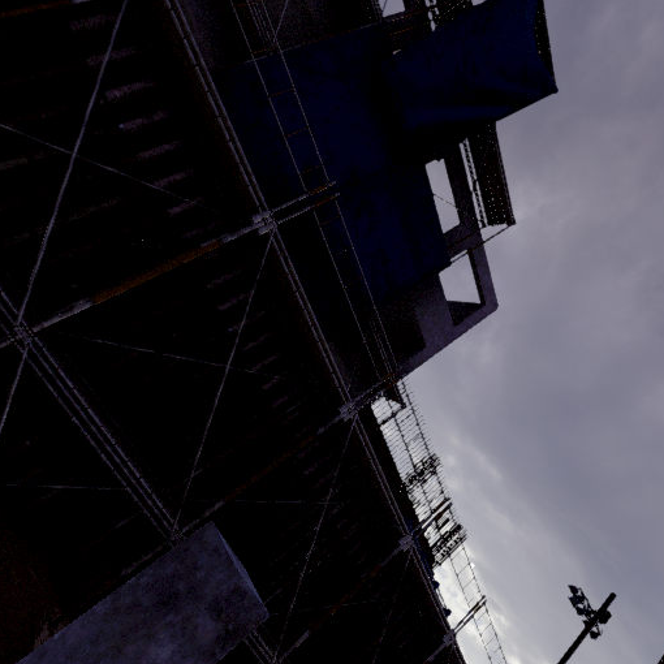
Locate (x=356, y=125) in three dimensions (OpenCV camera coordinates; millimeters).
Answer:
(752, -6334, 13201)

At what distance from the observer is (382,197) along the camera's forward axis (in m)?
14.0

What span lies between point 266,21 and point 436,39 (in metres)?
7.21

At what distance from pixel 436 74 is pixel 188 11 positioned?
25.4ft

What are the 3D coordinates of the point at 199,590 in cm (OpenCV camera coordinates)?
(-90, 176, 274)

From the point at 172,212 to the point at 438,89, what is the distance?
10745mm

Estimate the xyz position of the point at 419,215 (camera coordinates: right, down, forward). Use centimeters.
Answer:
(310, -406, 1489)

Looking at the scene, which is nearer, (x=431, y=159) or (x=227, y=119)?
(x=227, y=119)

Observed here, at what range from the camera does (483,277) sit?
19.5 m

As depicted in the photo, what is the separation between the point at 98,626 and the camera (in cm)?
279

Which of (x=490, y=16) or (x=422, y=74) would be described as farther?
(x=490, y=16)

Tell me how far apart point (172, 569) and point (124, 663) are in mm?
596

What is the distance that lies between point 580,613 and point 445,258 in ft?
72.4

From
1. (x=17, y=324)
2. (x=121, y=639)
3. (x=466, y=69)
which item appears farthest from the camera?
(x=466, y=69)

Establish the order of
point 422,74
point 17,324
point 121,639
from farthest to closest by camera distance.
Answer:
1. point 422,74
2. point 17,324
3. point 121,639

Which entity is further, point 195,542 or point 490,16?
point 490,16

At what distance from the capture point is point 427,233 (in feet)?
49.8

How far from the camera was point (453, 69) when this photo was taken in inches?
571

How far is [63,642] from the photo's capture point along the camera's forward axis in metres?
2.78

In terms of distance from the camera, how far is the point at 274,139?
1195cm

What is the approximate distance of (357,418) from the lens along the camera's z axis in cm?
858

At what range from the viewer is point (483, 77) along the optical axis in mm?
15159

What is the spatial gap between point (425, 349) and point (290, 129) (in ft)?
34.0
